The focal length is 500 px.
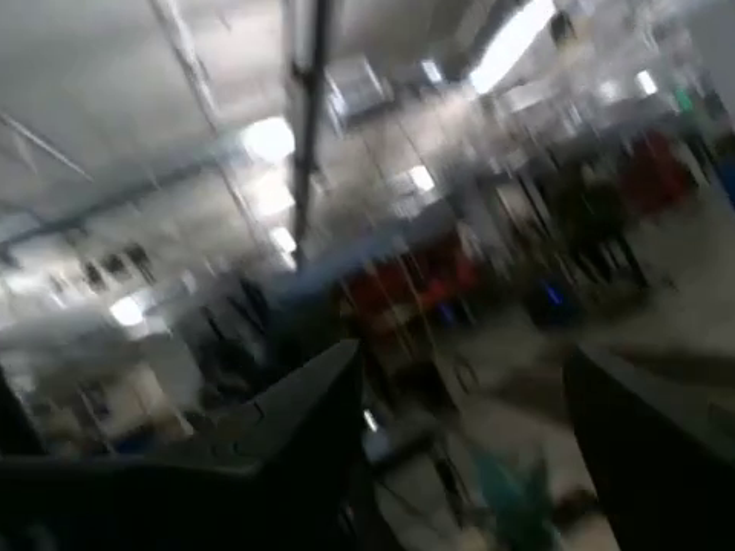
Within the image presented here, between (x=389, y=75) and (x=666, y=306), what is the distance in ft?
10.997

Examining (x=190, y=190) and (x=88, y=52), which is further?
(x=190, y=190)

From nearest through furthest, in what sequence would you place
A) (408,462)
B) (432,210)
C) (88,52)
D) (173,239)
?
(408,462)
(88,52)
(173,239)
(432,210)

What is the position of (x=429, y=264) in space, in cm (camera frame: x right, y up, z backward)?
(65.5, 11.7, -512.8)

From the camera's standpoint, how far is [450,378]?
16.824 feet

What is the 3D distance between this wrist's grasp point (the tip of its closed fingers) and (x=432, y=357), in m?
5.145

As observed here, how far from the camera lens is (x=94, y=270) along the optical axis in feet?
14.854

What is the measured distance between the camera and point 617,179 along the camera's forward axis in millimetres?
5031

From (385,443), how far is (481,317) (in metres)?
4.054

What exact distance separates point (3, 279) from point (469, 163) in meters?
4.227

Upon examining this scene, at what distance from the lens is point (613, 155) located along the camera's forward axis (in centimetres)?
498.4

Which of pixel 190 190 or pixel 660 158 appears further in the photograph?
pixel 660 158

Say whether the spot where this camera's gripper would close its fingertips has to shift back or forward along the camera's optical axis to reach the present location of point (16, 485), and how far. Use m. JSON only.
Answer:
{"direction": "back", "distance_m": 0.071}

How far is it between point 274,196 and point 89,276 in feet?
5.628

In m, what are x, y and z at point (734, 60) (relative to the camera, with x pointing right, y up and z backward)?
(3.534, 2.082, -4.422)

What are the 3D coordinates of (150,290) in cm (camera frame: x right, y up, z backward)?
(-192.1, -13.3, -464.7)

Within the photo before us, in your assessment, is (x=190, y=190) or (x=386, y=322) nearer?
(x=190, y=190)

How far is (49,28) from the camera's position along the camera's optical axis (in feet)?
8.169

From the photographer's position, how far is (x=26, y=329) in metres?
4.358

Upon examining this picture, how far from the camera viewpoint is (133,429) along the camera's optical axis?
4.566 meters

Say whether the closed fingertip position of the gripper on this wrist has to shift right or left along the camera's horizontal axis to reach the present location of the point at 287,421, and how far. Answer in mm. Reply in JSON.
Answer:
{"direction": "left", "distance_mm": 33}

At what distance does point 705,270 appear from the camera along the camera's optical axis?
15.680 ft

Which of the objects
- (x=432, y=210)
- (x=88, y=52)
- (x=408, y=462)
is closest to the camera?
(x=408, y=462)

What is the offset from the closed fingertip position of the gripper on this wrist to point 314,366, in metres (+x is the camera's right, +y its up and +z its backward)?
(-0.031, 0.003, 0.016)

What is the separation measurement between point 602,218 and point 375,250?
246.4cm

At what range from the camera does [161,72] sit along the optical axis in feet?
9.825

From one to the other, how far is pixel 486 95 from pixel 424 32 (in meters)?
1.198
